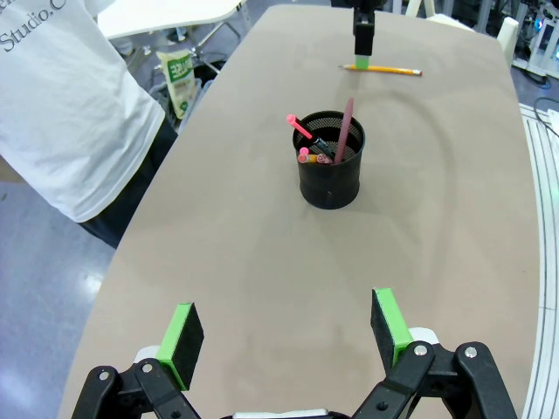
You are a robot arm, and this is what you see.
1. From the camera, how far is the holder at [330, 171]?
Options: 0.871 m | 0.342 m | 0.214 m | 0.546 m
0.342 m
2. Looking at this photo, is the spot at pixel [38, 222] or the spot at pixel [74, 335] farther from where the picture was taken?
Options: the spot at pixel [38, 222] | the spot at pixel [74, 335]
the spot at pixel [38, 222]
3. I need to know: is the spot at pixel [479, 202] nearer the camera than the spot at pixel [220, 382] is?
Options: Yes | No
No
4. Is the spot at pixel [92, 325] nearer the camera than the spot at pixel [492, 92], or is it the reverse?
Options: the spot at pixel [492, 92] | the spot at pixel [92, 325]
the spot at pixel [92, 325]
